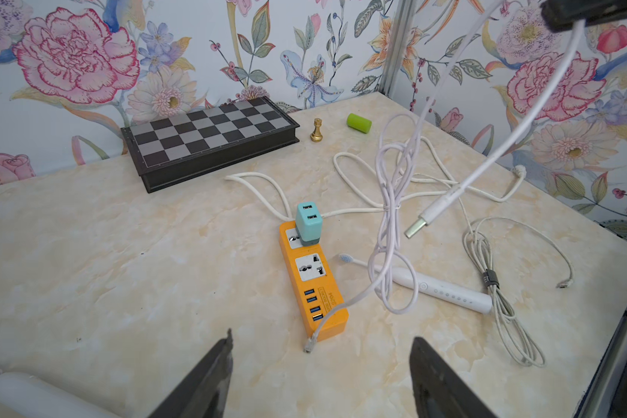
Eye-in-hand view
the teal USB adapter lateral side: Left.
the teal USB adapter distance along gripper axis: 22cm.
